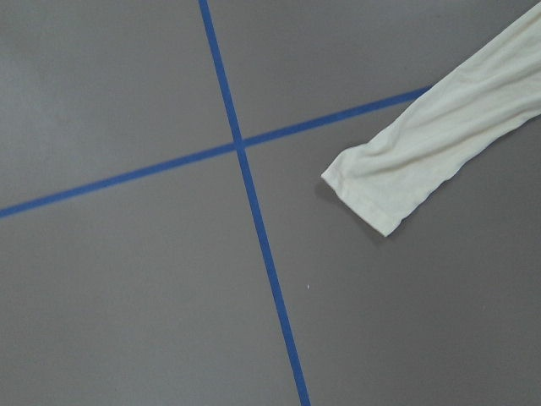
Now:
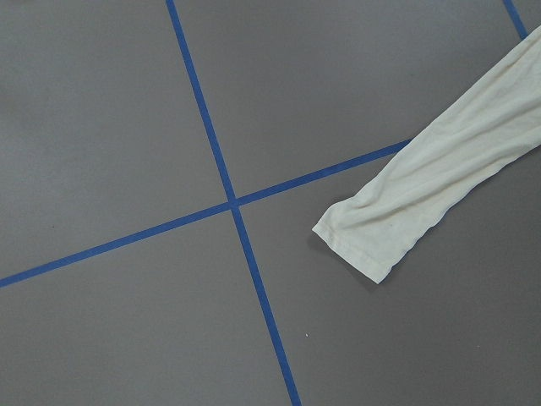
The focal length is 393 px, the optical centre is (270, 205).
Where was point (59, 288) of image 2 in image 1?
[52, 224]
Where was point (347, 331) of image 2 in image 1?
[350, 283]
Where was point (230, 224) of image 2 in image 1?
[235, 166]
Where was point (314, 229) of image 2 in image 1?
[322, 176]
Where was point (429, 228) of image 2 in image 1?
[444, 182]
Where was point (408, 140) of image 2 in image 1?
[429, 86]
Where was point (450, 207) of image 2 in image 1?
[467, 160]
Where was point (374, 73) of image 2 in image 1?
[398, 12]
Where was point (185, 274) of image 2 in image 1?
[185, 216]
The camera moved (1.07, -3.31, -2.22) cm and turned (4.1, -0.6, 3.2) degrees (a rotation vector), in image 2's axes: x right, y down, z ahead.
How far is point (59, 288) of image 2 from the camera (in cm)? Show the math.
Same point in image 1: (52, 224)
Lens distortion: small
Without the rotation = (52, 224) rotated by (-4.1, 0.6, -3.2) degrees = (58, 264)
Shift in y = 264 - 288 = -24 px
Pixels from centre = 264 - 205 = 59 px
Depth = (focal length × move down - pixels from centre × move ahead) / shift = (393 × (-3.31) - 59 × (-2.22)) / (-24) = (-1300.83 - (-130.98)) / (-24) = -1169.85 / (-24) = 48.7 cm
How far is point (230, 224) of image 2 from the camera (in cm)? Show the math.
Same point in image 1: (235, 166)
Lens distortion: small
Without the rotation = (235, 166) rotated by (-4.1, 0.6, -3.2) degrees = (238, 196)
Shift in y = 196 - 224 = -28 px
Pixels from centre = 196 - 205 = -9 px
Depth = (focal length × move down - pixels from centre × move ahead) / shift = (393 × (-3.31) - (-9) × (-2.22)) / (-28) = (-1300.83 - 19.98) / (-28) = -1320.81 / (-28) = 47.2 cm
